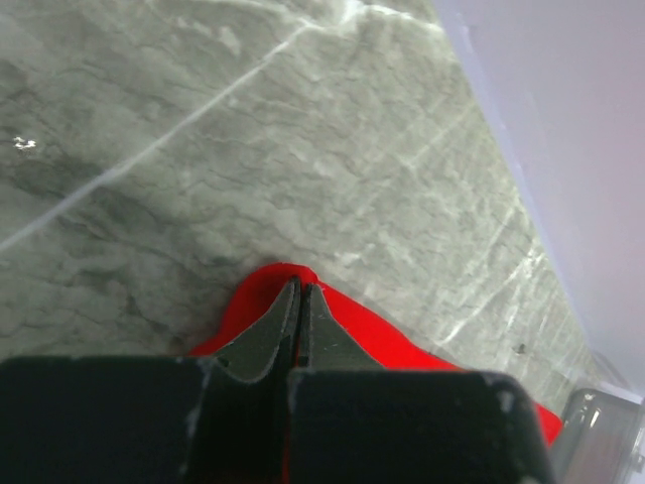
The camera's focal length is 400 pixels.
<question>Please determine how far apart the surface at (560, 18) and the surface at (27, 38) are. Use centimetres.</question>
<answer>Around 19.4 centimetres.</answer>
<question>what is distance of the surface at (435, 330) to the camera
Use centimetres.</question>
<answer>Around 26.9 centimetres.</answer>
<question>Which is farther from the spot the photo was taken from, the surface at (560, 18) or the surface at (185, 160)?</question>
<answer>The more distant is the surface at (560, 18).</answer>
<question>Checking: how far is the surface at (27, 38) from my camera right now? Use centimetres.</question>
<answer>About 9.4 centimetres.</answer>
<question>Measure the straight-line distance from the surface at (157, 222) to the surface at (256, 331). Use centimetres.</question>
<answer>About 5.5 centimetres apart.</answer>
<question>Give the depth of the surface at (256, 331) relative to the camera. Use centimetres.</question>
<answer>The surface at (256, 331) sits about 9.5 centimetres away.</answer>
